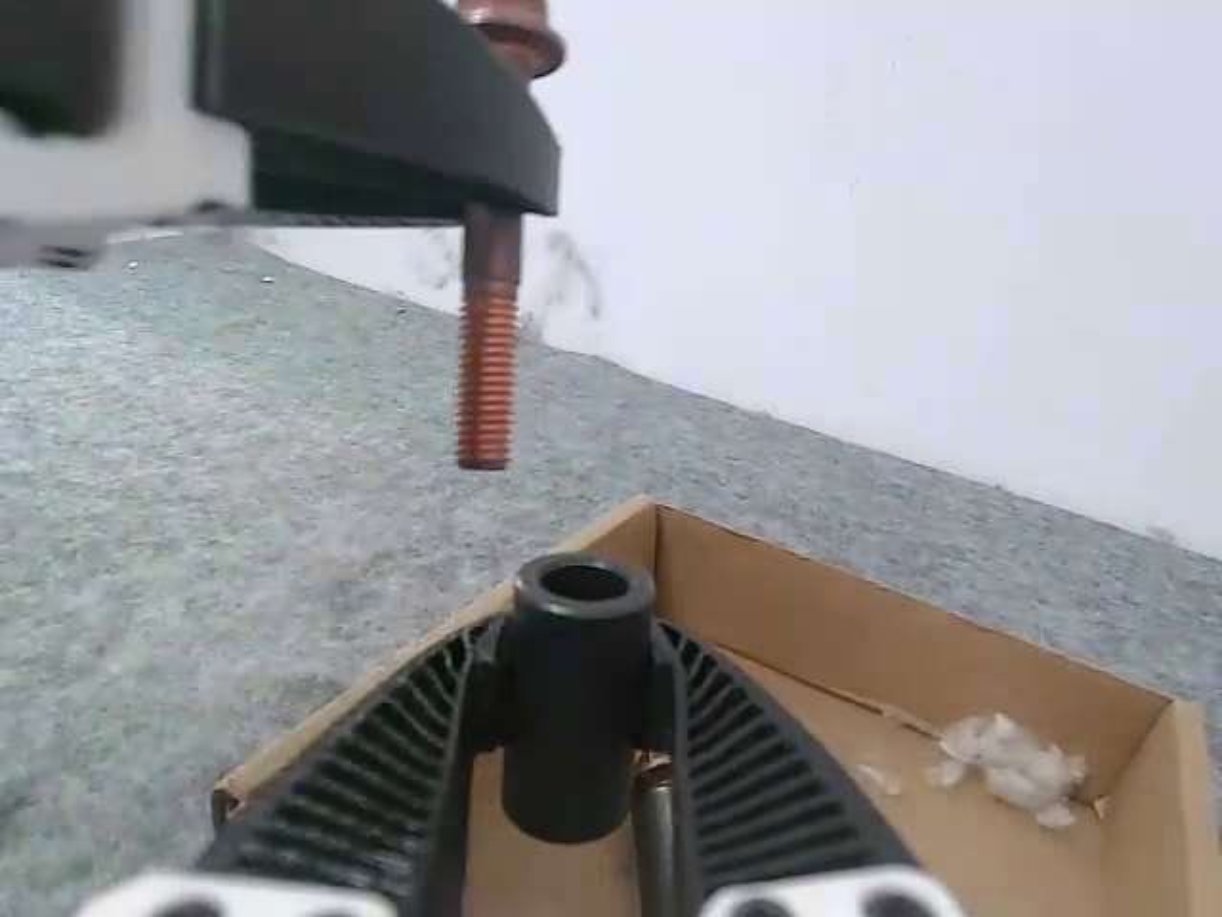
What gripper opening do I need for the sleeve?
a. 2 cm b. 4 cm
a
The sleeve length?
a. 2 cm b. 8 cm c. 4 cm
c
